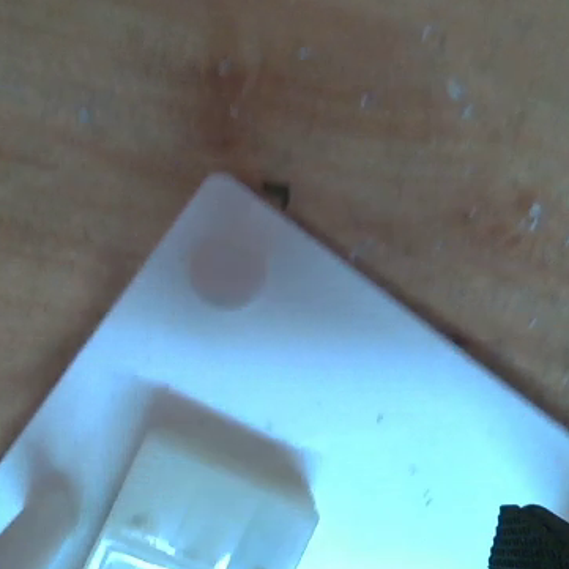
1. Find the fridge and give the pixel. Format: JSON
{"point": null}
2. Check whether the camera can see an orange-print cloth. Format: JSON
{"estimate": false}
3. With respect to the gripper, is the white base plate near <383, 391> located on the left or on the right? Format: JSON
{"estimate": "right"}
